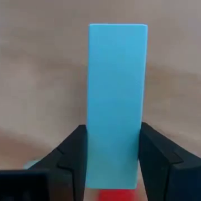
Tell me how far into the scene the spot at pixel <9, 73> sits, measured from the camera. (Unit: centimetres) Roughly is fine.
15 centimetres from the camera.
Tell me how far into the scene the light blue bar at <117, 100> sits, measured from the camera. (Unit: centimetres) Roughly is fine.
9 centimetres from the camera.
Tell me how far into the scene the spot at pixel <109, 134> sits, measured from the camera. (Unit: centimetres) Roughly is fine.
9 centimetres from the camera.
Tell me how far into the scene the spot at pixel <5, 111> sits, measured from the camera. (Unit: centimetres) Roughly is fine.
16 centimetres from the camera.
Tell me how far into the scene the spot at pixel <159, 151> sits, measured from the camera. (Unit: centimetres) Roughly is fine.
7 centimetres from the camera.
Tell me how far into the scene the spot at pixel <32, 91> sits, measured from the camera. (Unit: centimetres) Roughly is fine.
15 centimetres from the camera.
